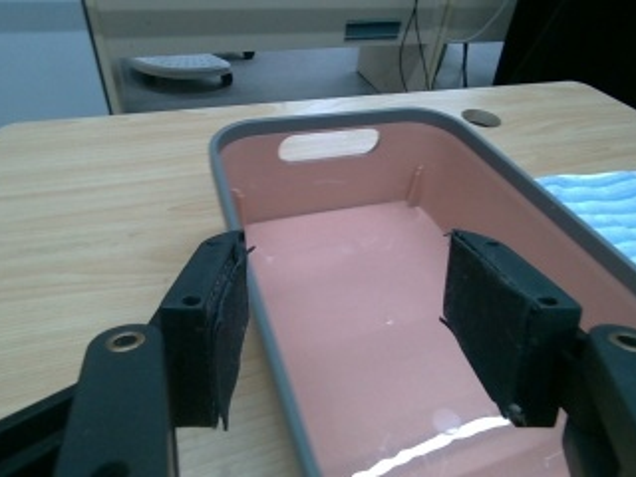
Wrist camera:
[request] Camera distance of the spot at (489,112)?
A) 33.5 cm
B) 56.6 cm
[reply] B) 56.6 cm
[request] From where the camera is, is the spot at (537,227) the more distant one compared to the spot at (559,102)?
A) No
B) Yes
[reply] A) No
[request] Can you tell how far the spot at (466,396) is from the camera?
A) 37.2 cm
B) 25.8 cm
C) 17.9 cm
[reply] B) 25.8 cm
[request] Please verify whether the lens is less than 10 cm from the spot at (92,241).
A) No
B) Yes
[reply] A) No
